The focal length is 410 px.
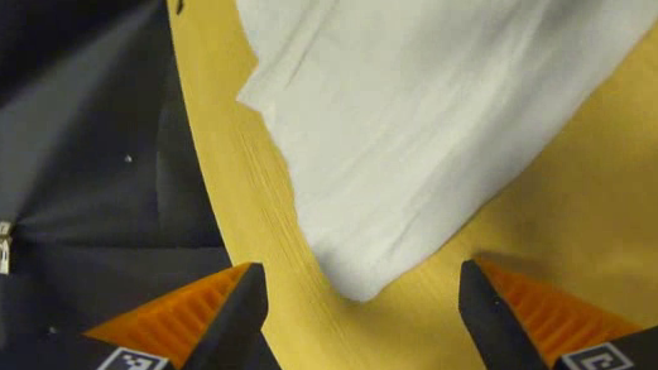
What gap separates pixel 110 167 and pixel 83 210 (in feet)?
0.331

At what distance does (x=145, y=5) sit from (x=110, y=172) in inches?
13.29

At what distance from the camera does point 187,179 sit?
2.337 ft

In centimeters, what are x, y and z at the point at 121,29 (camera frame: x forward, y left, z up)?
(58.5, 36.7, 27.9)

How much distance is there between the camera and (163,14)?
618 millimetres

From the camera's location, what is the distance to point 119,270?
62.1cm

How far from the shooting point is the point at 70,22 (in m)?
0.513

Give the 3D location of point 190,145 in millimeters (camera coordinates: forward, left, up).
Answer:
(714, 256, 72)

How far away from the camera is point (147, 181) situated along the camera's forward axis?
67.5 centimetres

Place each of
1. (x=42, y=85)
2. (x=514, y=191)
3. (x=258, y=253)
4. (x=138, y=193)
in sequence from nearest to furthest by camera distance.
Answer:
(x=514, y=191) < (x=258, y=253) < (x=42, y=85) < (x=138, y=193)

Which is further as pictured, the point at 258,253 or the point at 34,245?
the point at 34,245

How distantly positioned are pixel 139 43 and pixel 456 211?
64.9cm

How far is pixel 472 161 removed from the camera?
0.563 ft

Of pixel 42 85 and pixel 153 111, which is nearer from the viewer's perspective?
pixel 42 85

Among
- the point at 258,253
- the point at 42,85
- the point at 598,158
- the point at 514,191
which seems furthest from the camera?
the point at 42,85

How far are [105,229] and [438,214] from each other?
0.627 metres

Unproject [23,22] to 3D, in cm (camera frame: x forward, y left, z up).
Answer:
(45.1, 49.0, 24.3)

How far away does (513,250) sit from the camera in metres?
0.164

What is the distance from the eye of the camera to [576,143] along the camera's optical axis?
0.459 ft

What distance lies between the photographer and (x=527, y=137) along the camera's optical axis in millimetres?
154

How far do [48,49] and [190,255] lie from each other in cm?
47.0

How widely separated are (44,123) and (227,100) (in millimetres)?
423
